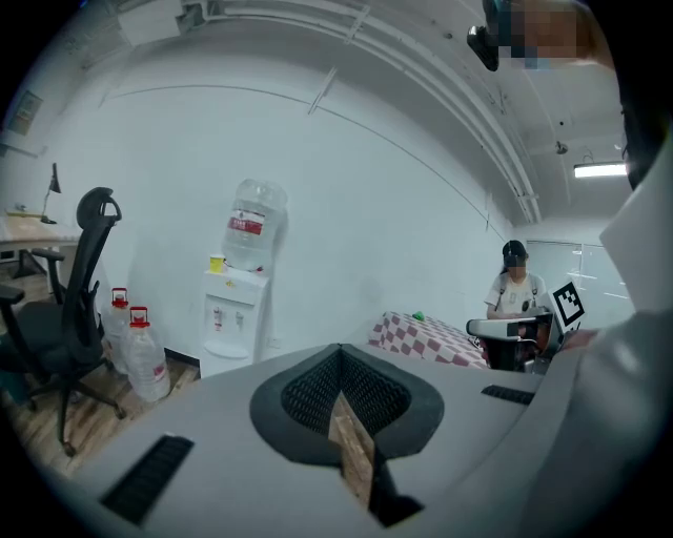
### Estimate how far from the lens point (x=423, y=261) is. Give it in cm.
133.8 cm

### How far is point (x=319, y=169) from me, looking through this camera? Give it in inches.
38.4 in

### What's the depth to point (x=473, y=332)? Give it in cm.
18.2 cm

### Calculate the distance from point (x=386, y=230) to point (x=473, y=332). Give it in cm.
109.0 cm

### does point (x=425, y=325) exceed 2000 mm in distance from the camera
no

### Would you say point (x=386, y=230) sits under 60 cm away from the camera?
no

